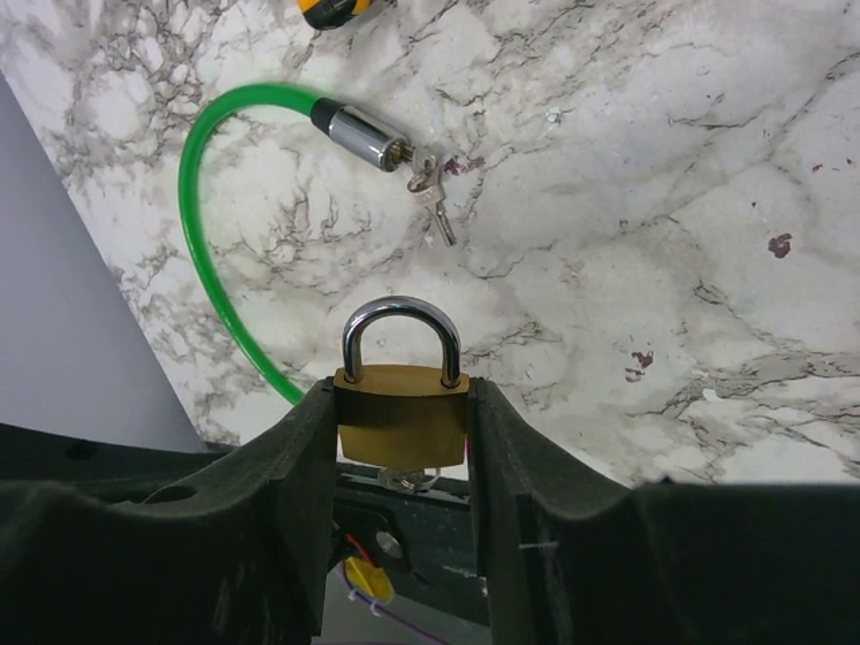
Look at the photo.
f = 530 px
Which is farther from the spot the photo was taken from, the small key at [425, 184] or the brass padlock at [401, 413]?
the small key
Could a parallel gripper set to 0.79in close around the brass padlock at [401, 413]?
no
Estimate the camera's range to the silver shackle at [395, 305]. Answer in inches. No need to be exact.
5in
